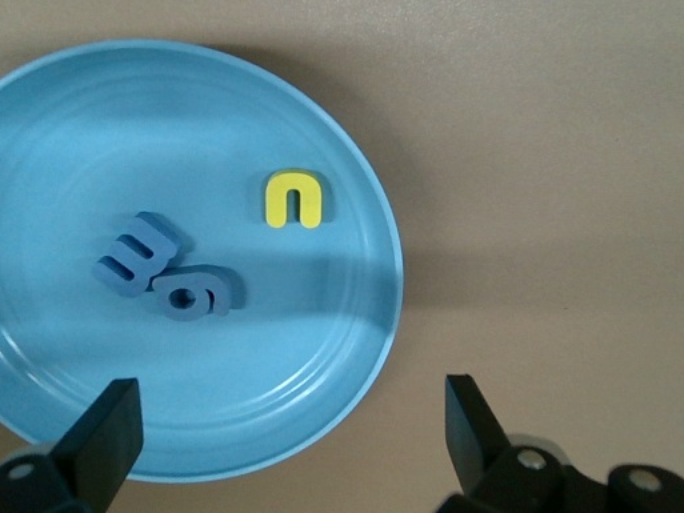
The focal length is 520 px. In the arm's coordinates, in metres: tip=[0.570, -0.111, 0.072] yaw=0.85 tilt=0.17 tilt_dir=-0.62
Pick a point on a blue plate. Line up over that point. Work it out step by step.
Blue plate: at (99, 133)
Spot straight below the gripper: (299, 283)
Offset right in the image ≈ -0.080 m
Offset up in the image ≈ 0.068 m
Image right, in the arm's axes = (cos(yaw), sin(yaw)) = (cos(0.85), sin(0.85)) = (0.660, 0.751)
Image up, in the arm's axes = (-sin(yaw), cos(yaw)) = (-0.751, 0.660)
Move = offset right × image right + offset up × image up = -0.080 × (0.660, 0.751) + 0.068 × (-0.751, 0.660) = (-0.104, -0.015) m
Target = tip + move = (0.570, -0.111) + (-0.104, -0.015) = (0.466, -0.126) m
Length of the move = √((-0.104)² + (-0.015)²) = 0.105 m
Lined up before the move (within 0.02 m)? 0.105 ≥ 0.02, so no
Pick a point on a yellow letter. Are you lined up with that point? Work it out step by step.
Yellow letter: at (300, 180)
Spot straight below the gripper: (299, 283)
Offset right in the image ≈ 0.002 m
Offset up in the image ≈ 0.049 m
Image right, in the arm's axes = (cos(yaw), sin(yaw)) = (cos(0.85), sin(0.85)) = (0.660, 0.751)
Image up, in the arm's axes = (-sin(yaw), cos(yaw)) = (-0.751, 0.660)
Move = offset right × image right + offset up × image up = 0.002 × (0.660, 0.751) + 0.049 × (-0.751, 0.660) = (-0.035, 0.034) m
Target = tip + move = (0.570, -0.111) + (-0.035, 0.034) = (0.535, -0.077) m
Length of the move = √((-0.035)² + 0.034²) = 0.049 m
Lined up (within 0.02 m)? 0.049 ≥ 0.02, so no
